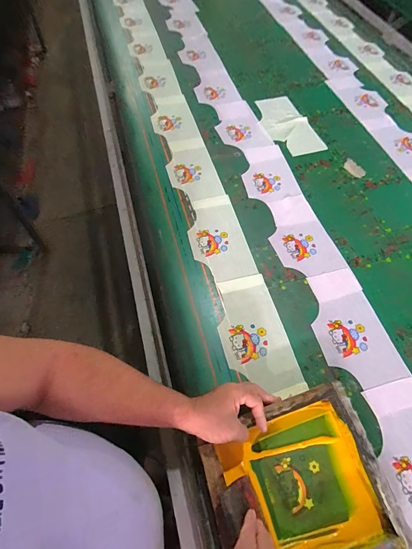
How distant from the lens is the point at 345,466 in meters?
0.510

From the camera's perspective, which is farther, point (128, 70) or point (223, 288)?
point (128, 70)

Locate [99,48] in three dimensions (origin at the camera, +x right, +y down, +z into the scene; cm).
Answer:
(-45.4, -95.9, 126.6)

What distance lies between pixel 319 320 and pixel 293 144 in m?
0.576

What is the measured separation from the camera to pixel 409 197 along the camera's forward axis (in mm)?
820

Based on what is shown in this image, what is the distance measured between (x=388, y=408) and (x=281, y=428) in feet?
0.691

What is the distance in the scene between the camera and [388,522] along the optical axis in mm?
452

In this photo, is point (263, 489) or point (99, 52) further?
point (99, 52)

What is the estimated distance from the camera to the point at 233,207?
0.798 metres

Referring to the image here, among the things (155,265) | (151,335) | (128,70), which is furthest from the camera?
(128,70)

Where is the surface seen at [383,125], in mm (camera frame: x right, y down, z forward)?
(594, -496, 981)

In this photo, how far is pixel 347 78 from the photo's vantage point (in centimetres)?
109.7

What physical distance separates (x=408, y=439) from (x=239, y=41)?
1.442 metres

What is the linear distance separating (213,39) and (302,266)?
1.041 meters

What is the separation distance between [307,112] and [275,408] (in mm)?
965

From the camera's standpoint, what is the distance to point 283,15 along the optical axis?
131.0 centimetres

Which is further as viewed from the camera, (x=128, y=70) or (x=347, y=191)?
(x=128, y=70)

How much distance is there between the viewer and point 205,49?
3.699ft

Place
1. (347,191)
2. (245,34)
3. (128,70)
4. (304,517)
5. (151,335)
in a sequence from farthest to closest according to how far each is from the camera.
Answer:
(245,34), (128,70), (347,191), (151,335), (304,517)

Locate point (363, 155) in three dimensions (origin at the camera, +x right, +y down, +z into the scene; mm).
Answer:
(480, -362, 899)

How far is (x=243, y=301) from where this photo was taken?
66.2 cm

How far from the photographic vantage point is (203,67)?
3.611 ft

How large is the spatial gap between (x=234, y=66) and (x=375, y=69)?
0.535 meters
